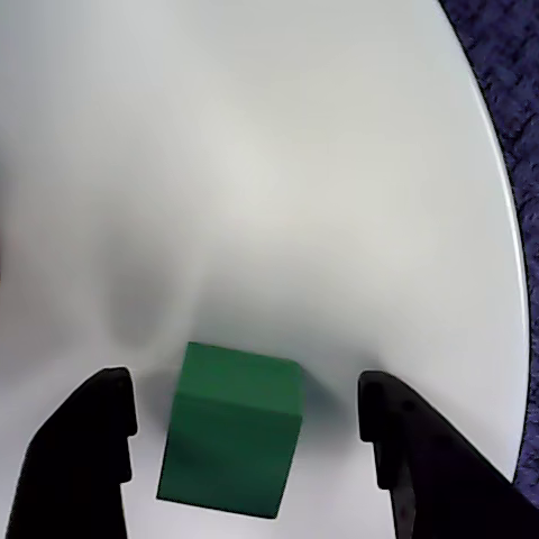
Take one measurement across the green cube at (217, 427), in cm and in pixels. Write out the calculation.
Physical size ≈ 2.0 cm
Edges: (171, 419), (296, 443)
Size in the image = √((296 - 171)² + (443 - 419)²) = 127 px
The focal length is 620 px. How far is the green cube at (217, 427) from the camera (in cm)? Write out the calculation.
Depth = focal length × physical size / size in the image = 620 × 2.0 / 127 = 9.8 cm
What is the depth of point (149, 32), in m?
0.087
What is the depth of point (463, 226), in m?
0.102
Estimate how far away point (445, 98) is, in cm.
9.3
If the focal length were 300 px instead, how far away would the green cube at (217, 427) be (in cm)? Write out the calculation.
Depth = focal length × physical size / size in the image = 300 × 2.0 / 127 = 4.7 cm
